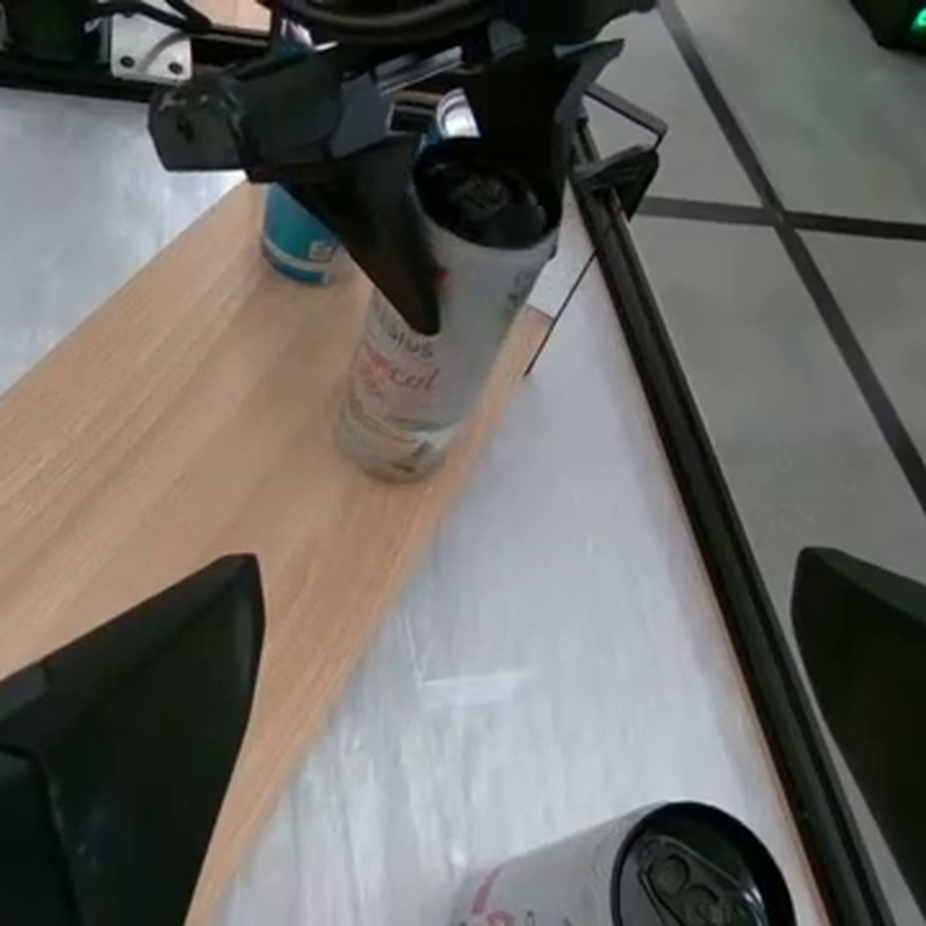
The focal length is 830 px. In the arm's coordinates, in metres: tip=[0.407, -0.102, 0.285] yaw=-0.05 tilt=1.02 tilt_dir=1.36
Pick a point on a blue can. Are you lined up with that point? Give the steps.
Blue can: at (297, 237)
Spot straight below the gripper: (280, 915)
Error right in the image ≈ -0.037 m (measured in the arm's xy plane; from this camera angle, the point appears right of the landing spot)
Error up in the image ≈ 0.286 m
Image right, in the arm's axes = (cos(yaw), sin(yaw)) = (cos(-0.05), sin(-0.05)) = (0.999, -0.050)
Image up, in the arm's axes = (-sin(yaw), cos(yaw)) = (0.050, 0.999)
Move = error right · image right + error up · image up = -0.037 · (0.999, -0.050) + 0.286 · (0.050, 0.999) = (-0.023, 0.288) m
New position = tip + move = (0.407, -0.102) + (-0.023, 0.288) = (0.384, 0.186) m
Distance to move = √((-0.023)² + 0.288²) = 0.289 m
Lined up (within 0.02 m)? 0.289 ≥ 0.02, so no
